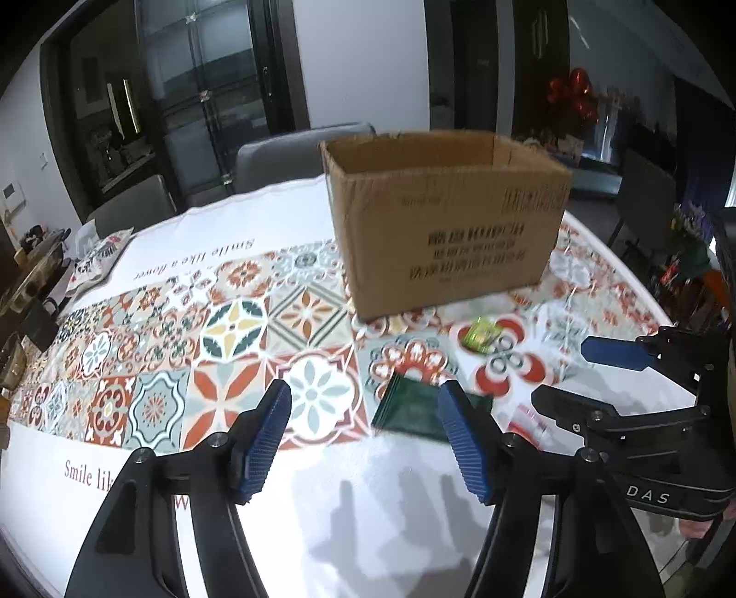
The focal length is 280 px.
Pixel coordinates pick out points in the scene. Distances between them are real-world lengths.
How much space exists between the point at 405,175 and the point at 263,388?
219mm

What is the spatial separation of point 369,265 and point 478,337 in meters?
0.12

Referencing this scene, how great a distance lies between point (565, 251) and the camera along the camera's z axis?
1.168 feet

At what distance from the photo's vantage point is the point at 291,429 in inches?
8.64

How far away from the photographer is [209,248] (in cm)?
44.1

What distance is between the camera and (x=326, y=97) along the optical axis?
1.03m

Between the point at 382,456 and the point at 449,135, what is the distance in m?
0.36

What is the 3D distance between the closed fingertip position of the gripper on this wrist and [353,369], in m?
0.13

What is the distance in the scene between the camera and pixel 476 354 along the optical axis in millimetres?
255

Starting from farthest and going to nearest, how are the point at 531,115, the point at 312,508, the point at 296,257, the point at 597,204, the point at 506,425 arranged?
the point at 597,204 > the point at 531,115 > the point at 296,257 > the point at 506,425 > the point at 312,508

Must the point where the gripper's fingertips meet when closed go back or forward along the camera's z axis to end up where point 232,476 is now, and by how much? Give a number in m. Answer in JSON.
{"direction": "back", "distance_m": 0.066}

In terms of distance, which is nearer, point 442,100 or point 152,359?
point 152,359

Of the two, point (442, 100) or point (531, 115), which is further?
point (442, 100)

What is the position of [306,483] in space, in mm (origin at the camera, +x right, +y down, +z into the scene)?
(-45, 132, 187)

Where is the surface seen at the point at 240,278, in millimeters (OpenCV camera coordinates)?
(-174, -48, 366)

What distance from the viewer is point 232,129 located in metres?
1.12

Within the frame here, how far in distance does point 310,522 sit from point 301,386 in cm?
12.2

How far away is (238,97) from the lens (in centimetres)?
99.9

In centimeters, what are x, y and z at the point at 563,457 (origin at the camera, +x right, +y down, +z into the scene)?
(6.3, 4.6, 6.5)

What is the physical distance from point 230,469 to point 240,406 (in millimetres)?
190

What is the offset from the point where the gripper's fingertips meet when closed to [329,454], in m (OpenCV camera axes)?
(-0.028, 0.077, 0.073)

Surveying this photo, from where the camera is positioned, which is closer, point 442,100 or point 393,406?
point 393,406

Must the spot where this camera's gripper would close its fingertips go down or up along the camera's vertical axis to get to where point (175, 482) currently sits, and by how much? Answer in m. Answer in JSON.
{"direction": "down", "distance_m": 0.017}

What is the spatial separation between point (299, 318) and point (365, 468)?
0.17 metres

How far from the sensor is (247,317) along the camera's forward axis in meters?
0.31

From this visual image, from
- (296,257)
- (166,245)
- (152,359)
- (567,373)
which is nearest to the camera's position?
(567,373)

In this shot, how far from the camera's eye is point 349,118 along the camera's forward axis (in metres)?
1.12
